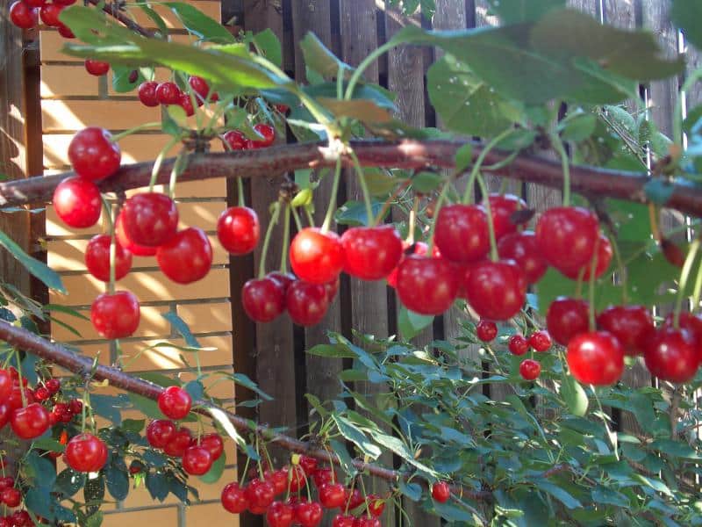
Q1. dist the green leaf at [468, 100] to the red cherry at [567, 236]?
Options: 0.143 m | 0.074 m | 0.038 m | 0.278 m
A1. 0.074 m

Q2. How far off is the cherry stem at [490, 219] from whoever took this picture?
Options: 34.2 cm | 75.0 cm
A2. 34.2 cm

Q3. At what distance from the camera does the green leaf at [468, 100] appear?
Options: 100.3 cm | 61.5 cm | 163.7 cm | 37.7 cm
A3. 37.7 cm

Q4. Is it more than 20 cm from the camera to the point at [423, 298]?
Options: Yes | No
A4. Yes

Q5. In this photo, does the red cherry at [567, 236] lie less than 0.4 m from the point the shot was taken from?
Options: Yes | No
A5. Yes

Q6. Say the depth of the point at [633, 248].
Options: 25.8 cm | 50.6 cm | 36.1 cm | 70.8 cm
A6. 36.1 cm

